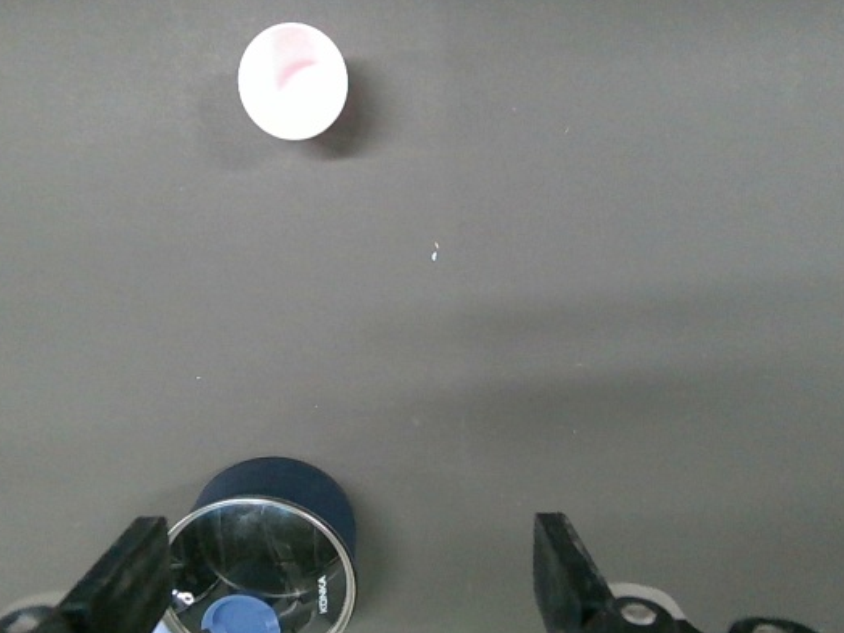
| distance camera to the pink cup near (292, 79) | 46.4 centimetres |
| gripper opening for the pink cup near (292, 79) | 7.7 centimetres |
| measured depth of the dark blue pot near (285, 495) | 53.5 centimetres |
